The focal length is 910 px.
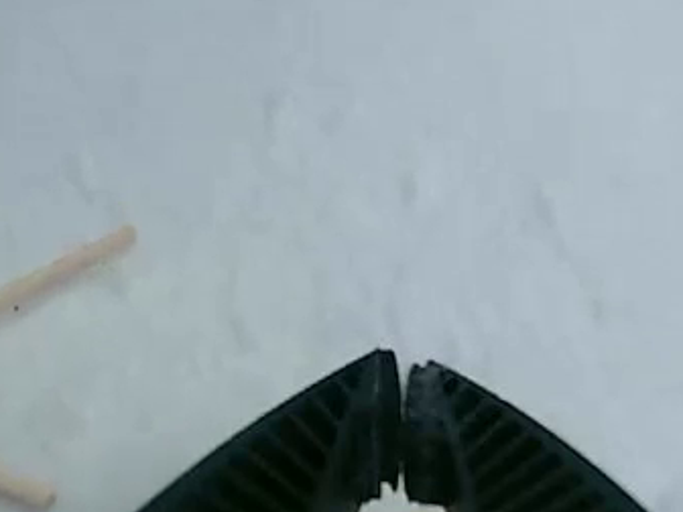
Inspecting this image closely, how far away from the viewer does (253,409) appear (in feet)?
0.843

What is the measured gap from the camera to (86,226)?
302 millimetres

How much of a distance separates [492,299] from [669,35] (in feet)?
0.367

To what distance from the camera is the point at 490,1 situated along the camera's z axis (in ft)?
1.033

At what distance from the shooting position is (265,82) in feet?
1.039

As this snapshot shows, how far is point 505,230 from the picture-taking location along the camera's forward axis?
0.879ft

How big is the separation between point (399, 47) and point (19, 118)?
0.431 feet

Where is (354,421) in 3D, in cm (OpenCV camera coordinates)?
(0.2, 2.2, 12.4)

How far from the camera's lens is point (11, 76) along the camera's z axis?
0.342m

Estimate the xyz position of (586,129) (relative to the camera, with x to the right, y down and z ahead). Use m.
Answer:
(0.076, -0.040, 0.280)

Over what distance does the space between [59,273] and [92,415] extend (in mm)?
49

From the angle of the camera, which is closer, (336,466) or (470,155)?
(336,466)

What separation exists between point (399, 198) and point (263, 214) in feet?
0.140

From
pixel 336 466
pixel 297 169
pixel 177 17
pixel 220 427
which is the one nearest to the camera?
pixel 336 466

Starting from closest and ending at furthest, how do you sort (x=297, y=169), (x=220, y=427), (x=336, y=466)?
(x=336, y=466), (x=220, y=427), (x=297, y=169)

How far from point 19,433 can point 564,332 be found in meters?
0.154

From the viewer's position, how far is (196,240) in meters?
0.290

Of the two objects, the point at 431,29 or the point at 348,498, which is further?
the point at 431,29

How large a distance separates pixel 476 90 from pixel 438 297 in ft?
0.251

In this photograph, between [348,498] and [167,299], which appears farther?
[167,299]

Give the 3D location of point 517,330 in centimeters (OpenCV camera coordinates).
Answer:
(4.9, 2.1, 25.1)

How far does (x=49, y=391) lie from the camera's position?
274 mm

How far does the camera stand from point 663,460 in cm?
22.5
